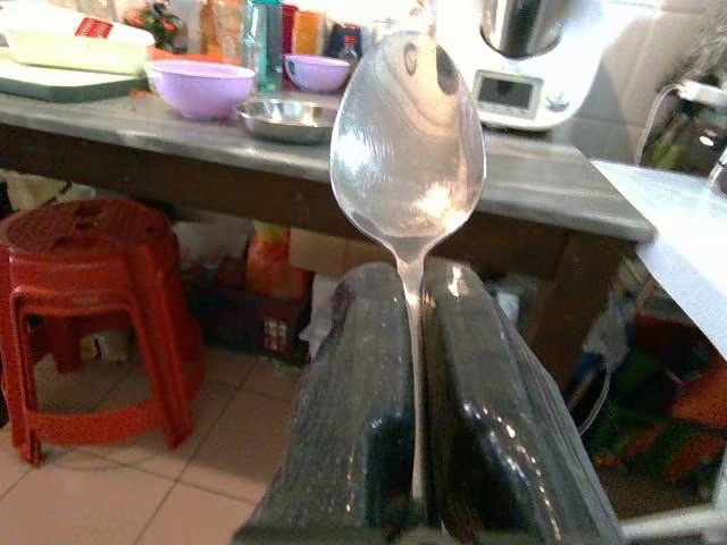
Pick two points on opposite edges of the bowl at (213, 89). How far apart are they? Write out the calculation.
Physical size ≈ 12.4 cm
Opposite edges: (156, 89), (251, 89)
Apparent size = 251 − 156 = 95 px
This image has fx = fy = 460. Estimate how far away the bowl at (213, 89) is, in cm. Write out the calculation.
Depth = focal length × physical size ÷ apparent size = 460 × 12.4 ÷ 95 = 60.0 cm
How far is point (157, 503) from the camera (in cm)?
89.0
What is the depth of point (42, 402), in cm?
105.0
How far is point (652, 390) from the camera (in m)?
0.91
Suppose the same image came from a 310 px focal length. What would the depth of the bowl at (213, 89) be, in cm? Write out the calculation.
Depth = focal length × physical size ÷ apparent size = 310 × 12.4 ÷ 95 = 40.5 cm
